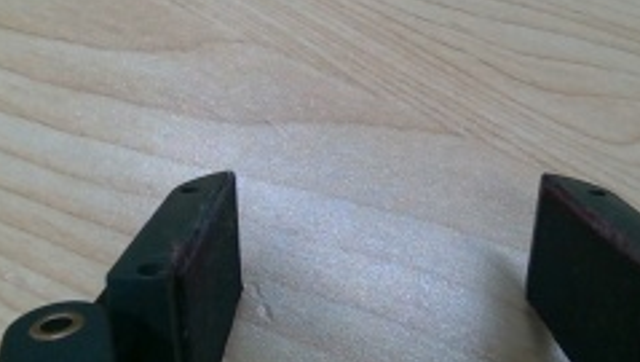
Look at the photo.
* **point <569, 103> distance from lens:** 13.0cm.
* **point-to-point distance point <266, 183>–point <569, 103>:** 7.1cm.
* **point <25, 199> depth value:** 11.6cm.
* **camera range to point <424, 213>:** 11.5cm.
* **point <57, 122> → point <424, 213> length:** 8.0cm.
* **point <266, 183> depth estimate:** 11.8cm.
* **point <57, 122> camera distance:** 12.6cm.
